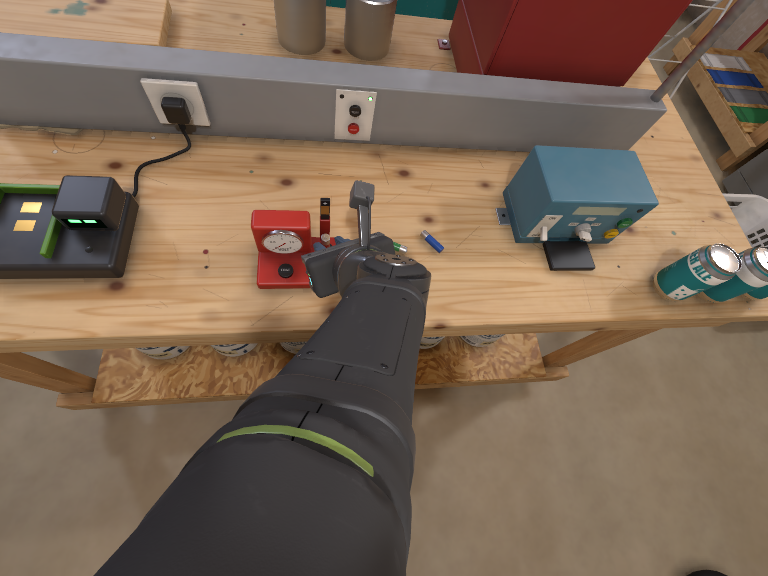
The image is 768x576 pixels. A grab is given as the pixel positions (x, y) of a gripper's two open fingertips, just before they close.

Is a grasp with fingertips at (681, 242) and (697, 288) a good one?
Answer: No

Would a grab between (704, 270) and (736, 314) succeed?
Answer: No

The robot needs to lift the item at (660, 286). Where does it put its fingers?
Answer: [[690, 246], [725, 288]]

